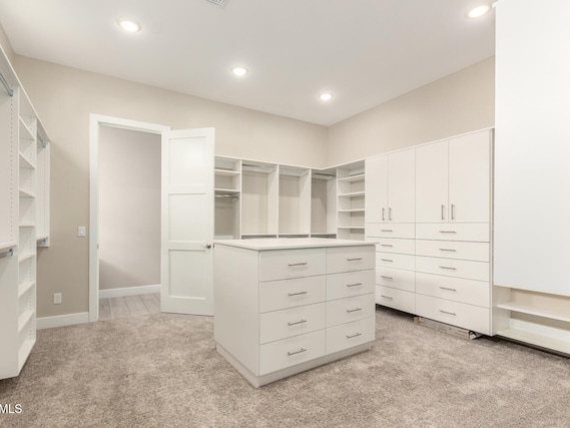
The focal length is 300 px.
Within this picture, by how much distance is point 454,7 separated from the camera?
257 cm

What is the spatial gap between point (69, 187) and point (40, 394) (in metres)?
2.25

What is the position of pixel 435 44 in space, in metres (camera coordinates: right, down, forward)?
(1.52, -1.72, 3.10)

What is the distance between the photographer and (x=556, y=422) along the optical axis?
1.75 metres

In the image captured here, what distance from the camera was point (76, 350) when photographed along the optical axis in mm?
2566

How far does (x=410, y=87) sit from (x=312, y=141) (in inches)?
74.1

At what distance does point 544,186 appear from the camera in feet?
7.41

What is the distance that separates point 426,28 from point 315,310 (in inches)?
108

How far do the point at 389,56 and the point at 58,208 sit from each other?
4.06 m

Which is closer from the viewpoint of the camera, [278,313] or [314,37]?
[278,313]

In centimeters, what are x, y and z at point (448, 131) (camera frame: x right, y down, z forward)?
(199, -100, 374)

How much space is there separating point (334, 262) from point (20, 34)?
143 inches

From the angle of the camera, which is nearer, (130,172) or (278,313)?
(278,313)

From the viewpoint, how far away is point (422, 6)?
255 cm

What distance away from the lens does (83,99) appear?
134 inches

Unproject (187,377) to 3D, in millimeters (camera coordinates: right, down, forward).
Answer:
(-708, 1188, 2135)

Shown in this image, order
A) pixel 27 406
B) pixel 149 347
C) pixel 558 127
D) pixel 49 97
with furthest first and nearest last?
pixel 49 97 > pixel 149 347 > pixel 558 127 > pixel 27 406

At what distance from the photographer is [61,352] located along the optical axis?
251cm

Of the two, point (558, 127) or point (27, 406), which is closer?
point (27, 406)

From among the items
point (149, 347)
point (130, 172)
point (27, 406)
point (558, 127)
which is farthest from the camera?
point (130, 172)

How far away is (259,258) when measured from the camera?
6.62 ft

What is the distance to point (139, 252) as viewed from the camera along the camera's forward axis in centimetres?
490

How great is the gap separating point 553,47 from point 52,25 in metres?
4.08
